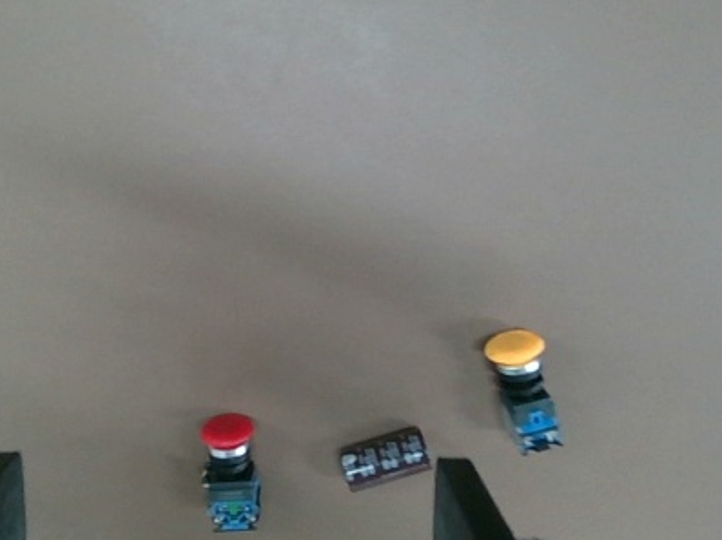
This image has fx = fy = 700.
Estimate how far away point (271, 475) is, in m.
0.522
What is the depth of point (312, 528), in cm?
52.8
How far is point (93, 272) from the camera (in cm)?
50.1
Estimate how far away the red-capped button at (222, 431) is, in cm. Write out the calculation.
Actual span ≈ 3.6 cm
Edges: (202, 431), (253, 431)
Apparent span = 253 - 202 = 51 px
Distance from the camera = focal length · actual span / apparent span = 700 · 3.6 / 51 = 49.4 cm
